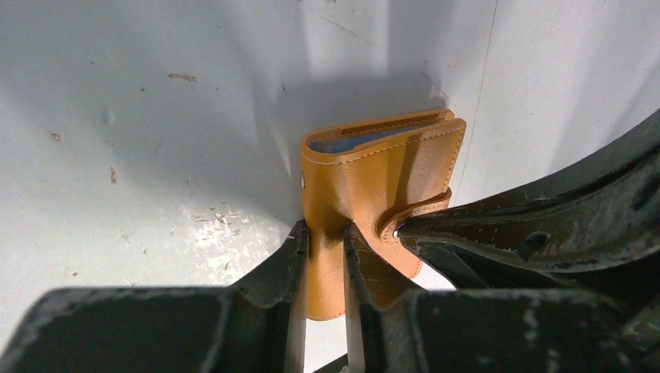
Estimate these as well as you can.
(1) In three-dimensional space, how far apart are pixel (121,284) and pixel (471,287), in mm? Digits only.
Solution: 135
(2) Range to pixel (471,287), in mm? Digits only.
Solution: 132
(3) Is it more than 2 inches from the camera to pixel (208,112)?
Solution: yes
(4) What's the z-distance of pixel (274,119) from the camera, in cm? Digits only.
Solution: 11.5
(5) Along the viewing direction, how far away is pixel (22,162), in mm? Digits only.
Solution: 88
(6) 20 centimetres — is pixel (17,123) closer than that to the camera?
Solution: yes
